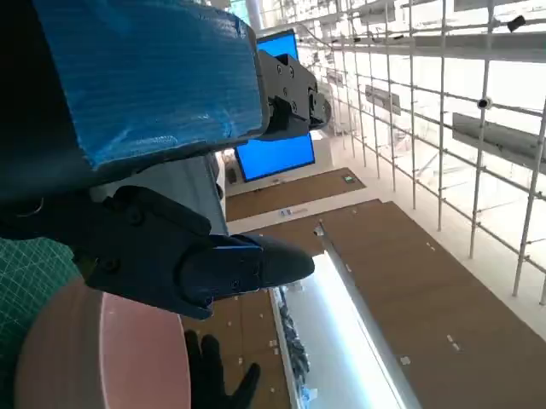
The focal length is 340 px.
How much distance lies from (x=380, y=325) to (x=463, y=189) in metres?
1.865

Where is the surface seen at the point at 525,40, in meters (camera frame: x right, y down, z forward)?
(1.868, -1.223, 2.440)

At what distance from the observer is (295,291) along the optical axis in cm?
317.1

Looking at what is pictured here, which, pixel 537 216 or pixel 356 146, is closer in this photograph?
pixel 537 216

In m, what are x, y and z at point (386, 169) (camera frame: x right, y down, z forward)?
(1.585, -0.517, 4.609)

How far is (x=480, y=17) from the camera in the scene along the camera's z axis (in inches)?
110.23

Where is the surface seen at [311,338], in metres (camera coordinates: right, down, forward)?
(0.325, 1.081, 2.726)

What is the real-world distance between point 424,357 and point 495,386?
423 millimetres

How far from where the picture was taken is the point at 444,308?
264.0 cm

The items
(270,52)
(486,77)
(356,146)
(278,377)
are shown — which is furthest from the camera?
(356,146)

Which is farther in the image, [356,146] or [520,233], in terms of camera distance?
[356,146]

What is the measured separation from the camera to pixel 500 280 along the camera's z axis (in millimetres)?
2798

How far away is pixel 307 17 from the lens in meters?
4.801

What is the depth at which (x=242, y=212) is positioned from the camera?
175.60 inches

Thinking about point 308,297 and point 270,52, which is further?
point 308,297

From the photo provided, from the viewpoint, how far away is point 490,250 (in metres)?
3.104

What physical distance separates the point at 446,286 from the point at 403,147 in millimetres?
2114

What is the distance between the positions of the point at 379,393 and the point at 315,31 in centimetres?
467.2

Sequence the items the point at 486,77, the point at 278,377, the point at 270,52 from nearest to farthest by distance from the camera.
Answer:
the point at 270,52
the point at 278,377
the point at 486,77

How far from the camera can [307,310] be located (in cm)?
296.7

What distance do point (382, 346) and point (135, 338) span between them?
8.307 feet

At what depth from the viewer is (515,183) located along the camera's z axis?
9.527 ft

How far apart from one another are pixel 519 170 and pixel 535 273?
0.884 m
